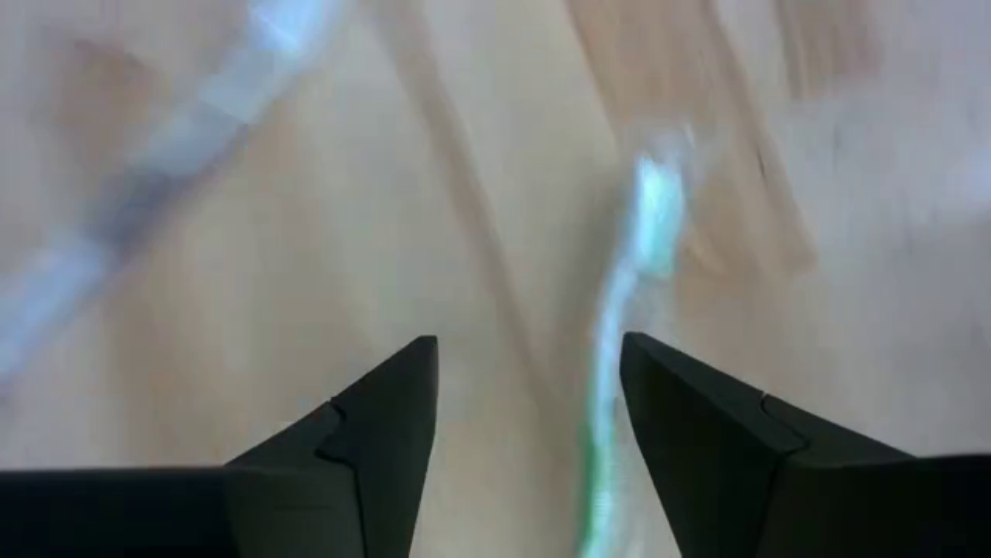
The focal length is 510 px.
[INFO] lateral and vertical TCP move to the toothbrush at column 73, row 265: left by 13.4 centimeters, up by 0.6 centimeters
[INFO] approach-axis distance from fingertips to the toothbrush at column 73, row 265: 4.3 centimeters
